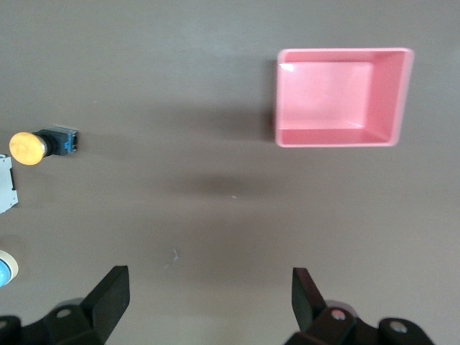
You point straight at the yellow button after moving 22.3 centimeters to the left and 7.0 centimeters up.
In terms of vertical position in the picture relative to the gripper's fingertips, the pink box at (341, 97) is further up.
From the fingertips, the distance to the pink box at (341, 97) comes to 31.8 centimeters.
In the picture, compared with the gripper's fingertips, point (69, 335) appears lower.
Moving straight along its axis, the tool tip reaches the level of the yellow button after 16.5 centimeters.
